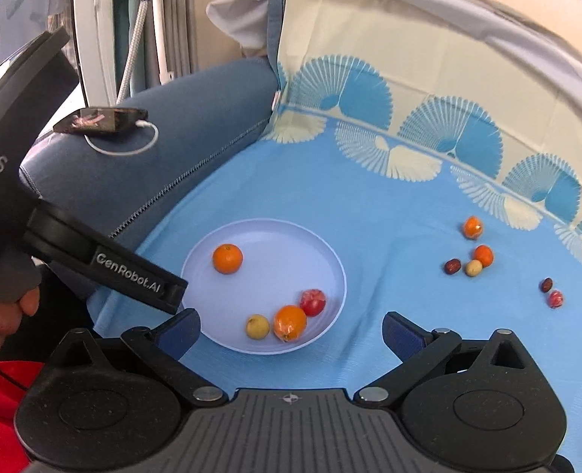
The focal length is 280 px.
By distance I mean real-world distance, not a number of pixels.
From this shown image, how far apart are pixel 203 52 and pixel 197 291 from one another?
99.6 cm

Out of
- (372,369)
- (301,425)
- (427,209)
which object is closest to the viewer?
(301,425)

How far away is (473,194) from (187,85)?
63.9 cm

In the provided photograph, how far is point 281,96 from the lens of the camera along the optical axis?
0.65m

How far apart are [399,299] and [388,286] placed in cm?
2.4

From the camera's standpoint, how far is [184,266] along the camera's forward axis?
0.32 m

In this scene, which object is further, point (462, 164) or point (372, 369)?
point (462, 164)

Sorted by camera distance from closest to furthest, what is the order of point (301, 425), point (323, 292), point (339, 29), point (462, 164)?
1. point (301, 425)
2. point (323, 292)
3. point (339, 29)
4. point (462, 164)

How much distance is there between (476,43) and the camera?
0.42 metres

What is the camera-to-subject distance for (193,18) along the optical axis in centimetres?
79.1

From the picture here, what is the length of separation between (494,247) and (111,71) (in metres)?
1.27

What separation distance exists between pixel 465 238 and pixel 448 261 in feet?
0.31

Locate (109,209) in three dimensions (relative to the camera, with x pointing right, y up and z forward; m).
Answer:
(-0.235, 0.037, 0.310)

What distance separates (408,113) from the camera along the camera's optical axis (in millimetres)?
580

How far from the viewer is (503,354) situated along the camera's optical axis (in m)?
0.07

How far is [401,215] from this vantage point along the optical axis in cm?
46.4

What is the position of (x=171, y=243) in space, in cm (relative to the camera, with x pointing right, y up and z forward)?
(-16.9, -0.9, 37.4)

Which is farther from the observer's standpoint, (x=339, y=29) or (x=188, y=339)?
(x=339, y=29)

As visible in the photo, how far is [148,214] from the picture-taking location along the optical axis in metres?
0.37

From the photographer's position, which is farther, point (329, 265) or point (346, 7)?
point (346, 7)

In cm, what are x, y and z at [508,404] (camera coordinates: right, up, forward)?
(5.0, -3.8, 4.1)

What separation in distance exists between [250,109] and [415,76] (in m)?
0.39

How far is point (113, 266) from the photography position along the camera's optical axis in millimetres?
112
